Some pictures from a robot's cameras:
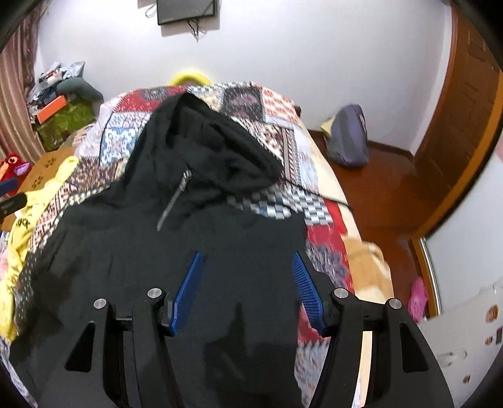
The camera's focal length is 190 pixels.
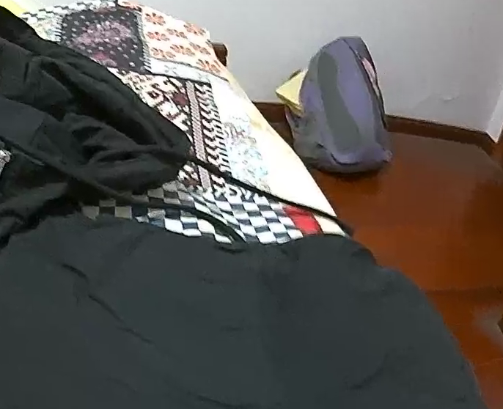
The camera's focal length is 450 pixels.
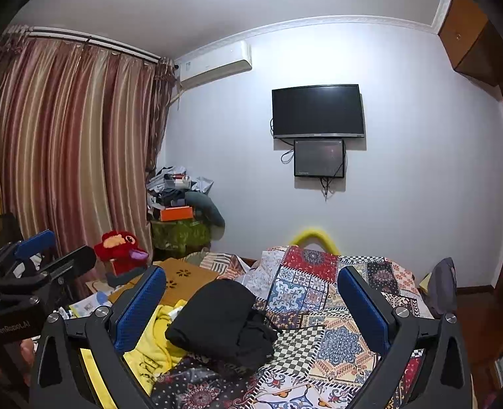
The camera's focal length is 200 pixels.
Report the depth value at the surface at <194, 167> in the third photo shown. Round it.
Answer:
About 207 cm.
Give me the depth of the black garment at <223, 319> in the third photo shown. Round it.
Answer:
Approximately 45 cm.
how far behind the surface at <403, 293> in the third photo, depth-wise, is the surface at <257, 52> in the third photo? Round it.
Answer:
Something like 102 cm.
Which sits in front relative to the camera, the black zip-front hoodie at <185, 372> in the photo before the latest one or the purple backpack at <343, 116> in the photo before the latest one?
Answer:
The black zip-front hoodie, by the look of it.
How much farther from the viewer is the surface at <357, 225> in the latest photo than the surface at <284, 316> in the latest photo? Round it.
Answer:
87 cm.
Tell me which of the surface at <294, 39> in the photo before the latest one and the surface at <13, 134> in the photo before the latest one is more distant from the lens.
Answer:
It would be the surface at <294, 39> in the photo before the latest one.
